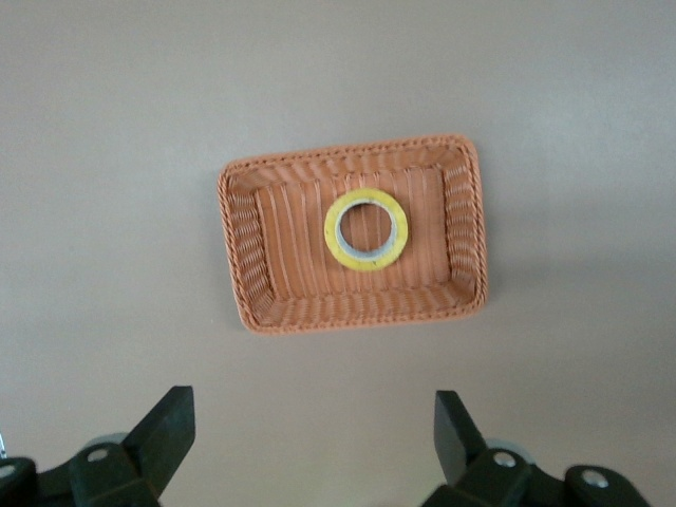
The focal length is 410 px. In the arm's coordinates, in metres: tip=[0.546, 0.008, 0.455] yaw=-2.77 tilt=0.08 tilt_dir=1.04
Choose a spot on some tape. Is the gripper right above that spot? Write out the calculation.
Tape: at (355, 259)
Where the gripper would land: (351, 263)
Offset right in the picture ≈ 0.005 m
Offset up in the picture ≈ 0.007 m
Picture right, in the arm's axes = (cos(yaw), sin(yaw)) = (cos(-2.77), sin(-2.77)) = (-0.932, -0.363)
Picture up, in the arm's axes = (-sin(yaw), cos(yaw)) = (0.363, -0.932)
Move = offset right × picture right + offset up × picture up = 0.005 × (-0.932, -0.363) + 0.007 × (0.363, -0.932) = (-0.002, -0.008) m
New position = tip + move = (0.546, 0.008) + (-0.002, -0.008) = (0.544, 0.000) m
Distance to move = √((-0.002)² + (-0.008)²) = 0.008 m
Lined up (within 0.02 m)? 0.008 < 0.02, so yes
